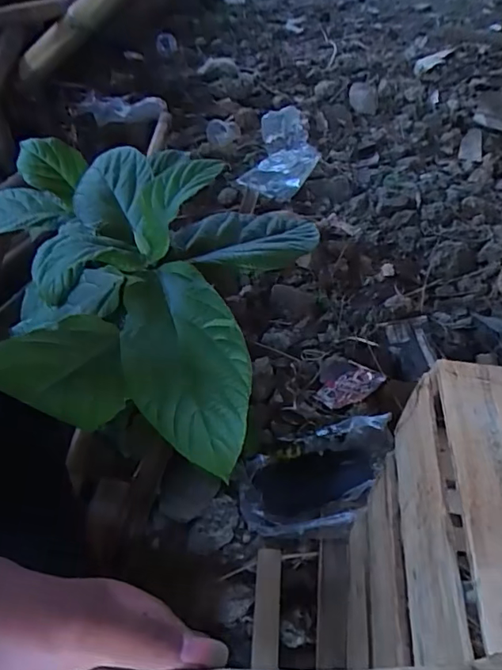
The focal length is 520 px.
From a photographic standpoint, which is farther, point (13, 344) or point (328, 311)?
point (328, 311)

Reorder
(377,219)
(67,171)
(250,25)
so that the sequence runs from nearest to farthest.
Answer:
(67,171)
(377,219)
(250,25)

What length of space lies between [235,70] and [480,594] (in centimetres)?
174.8

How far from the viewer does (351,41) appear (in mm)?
1981

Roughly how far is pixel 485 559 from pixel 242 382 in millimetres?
243

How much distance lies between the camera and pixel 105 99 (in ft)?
4.664

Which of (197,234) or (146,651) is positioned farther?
(197,234)

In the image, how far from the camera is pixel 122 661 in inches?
9.05

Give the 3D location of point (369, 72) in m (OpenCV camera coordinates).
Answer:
(0.401, -0.888, 1.763)

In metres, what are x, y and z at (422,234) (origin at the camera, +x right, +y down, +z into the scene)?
(0.379, -0.223, 1.153)

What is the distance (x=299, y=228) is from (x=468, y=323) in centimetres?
49.3

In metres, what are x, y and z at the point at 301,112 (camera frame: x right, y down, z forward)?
(0.149, -0.659, 1.545)

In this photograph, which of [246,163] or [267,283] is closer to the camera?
[267,283]

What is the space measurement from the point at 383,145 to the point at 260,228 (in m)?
0.915

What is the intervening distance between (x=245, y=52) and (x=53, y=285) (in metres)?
1.635

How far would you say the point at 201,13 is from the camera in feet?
6.748

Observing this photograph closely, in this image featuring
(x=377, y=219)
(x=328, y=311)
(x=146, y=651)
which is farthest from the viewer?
(x=377, y=219)

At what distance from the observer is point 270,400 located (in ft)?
2.857

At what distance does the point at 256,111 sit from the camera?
145.2 cm

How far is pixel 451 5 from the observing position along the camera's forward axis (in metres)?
2.064

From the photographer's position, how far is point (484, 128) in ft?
4.755

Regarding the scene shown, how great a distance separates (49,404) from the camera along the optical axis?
53.4 cm

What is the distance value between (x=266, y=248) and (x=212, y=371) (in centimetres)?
18.6
